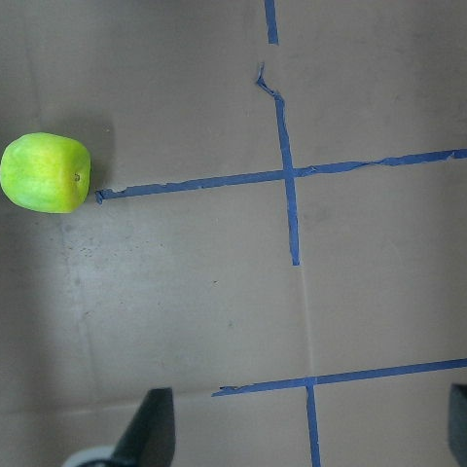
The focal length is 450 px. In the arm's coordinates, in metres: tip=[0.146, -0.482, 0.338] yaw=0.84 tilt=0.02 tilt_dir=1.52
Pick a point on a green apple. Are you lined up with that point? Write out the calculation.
Green apple: pixel (45, 167)
Going straight down, the gripper lands at: (282, 262)
Error right in the image ≈ -0.216 m
Error up in the image ≈ 0.102 m
Image right, in the arm's axes = (cos(yaw), sin(yaw)) = (cos(0.84), sin(0.84)) = (0.667, 0.745)
Image up, in the arm's axes = (-sin(yaw), cos(yaw)) = (-0.745, 0.667)
Move = error right × image right + error up × image up = -0.216 × (0.667, 0.745) + 0.102 × (-0.745, 0.667) = (-0.220, -0.093) m
Target = tip + move = (0.146, -0.482) + (-0.220, -0.093) = (-0.074, -0.575) m
Length of the move = √((-0.220)² + (-0.093)²) = 0.239 m
Lined up (within 0.02 m)? 0.239 ≥ 0.02, so no
